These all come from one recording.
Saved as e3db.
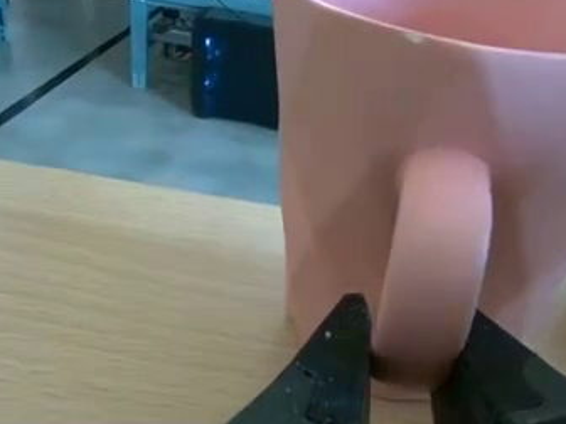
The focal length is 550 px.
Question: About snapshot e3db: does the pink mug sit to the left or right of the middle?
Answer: right

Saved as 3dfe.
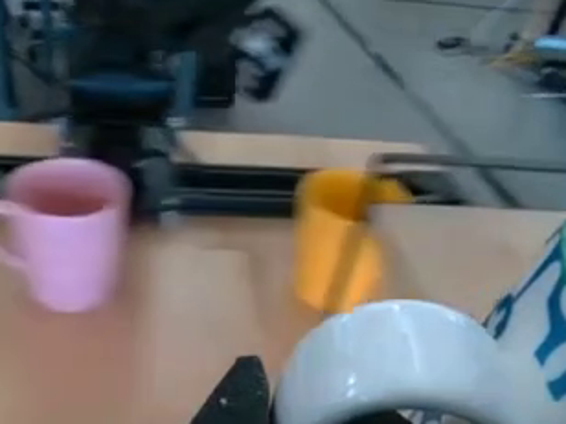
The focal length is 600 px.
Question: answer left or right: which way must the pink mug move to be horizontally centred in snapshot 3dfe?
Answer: right

